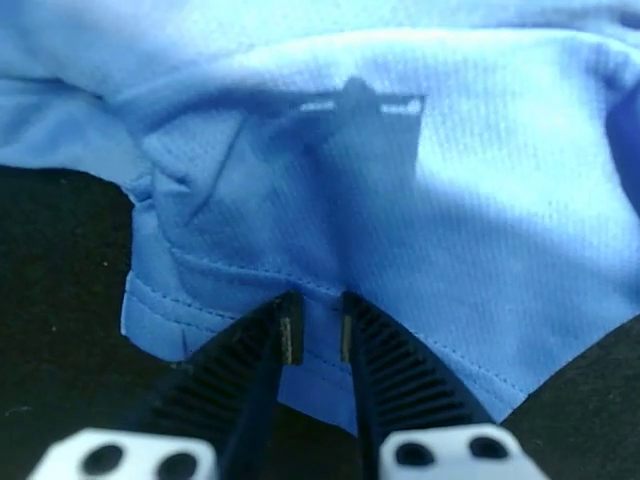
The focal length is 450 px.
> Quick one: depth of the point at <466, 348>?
Roughly 0.127 metres from the viewpoint.
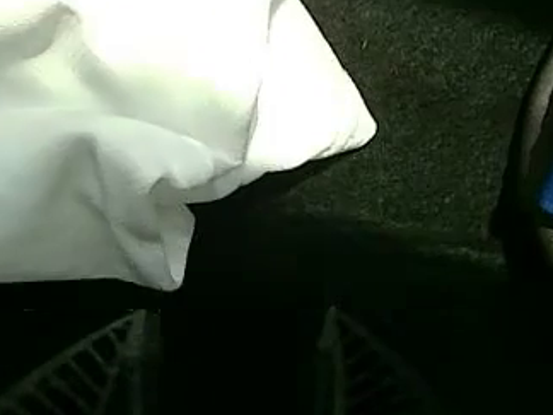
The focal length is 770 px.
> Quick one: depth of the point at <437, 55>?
Roughly 0.227 metres from the viewpoint.
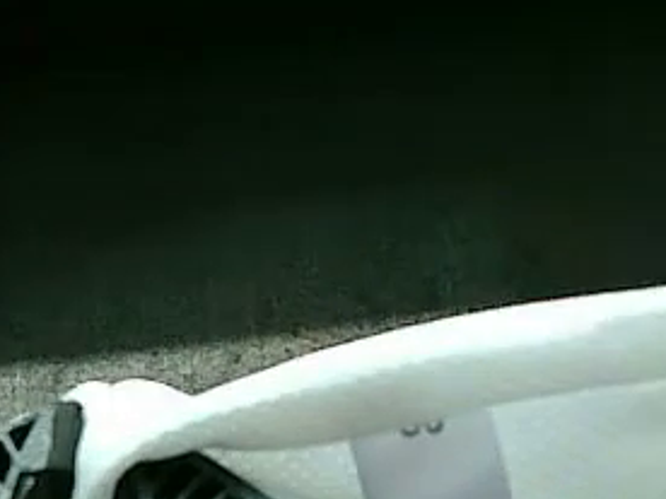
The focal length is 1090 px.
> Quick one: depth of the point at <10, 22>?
Roughly 0.519 metres from the viewpoint.
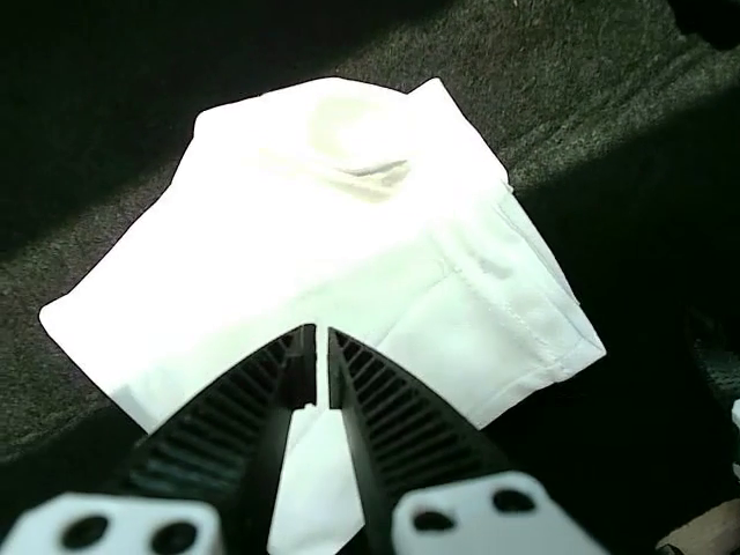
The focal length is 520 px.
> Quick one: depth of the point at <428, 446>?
Roughly 0.092 metres from the viewpoint.
